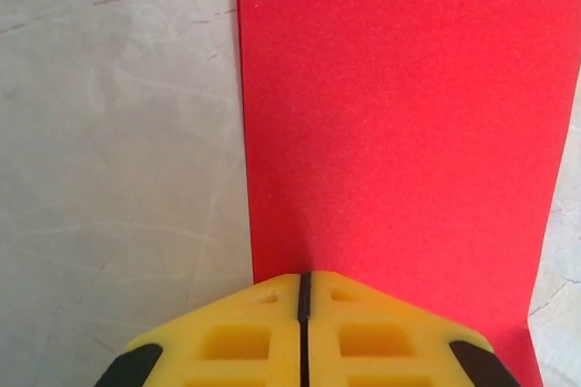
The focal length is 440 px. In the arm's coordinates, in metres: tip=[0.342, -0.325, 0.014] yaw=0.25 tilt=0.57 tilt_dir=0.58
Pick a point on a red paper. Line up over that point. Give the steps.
Red paper: pixel (407, 101)
Spot straight below the gripper: (301, 294)
Offset right in the image ≈ 0.025 m
Offset up in the image ≈ 0.040 m
Image right, in the arm's axes = (cos(yaw), sin(yaw)) = (cos(0.25), sin(0.25)) = (0.969, 0.247)
Image up, in the arm's axes = (-sin(yaw), cos(yaw)) = (-0.247, 0.969)
Move = offset right × image right + offset up × image up = 0.025 × (0.969, 0.247) + 0.040 × (-0.247, 0.969) = (0.014, 0.045) m
New position = tip + move = (0.342, -0.325) + (0.014, 0.045) = (0.356, -0.280) m
Distance to move = √(0.014² + 0.045²) = 0.047 m
Lined up before the move (within 0.02 m)? 0.047 ≥ 0.02, so no
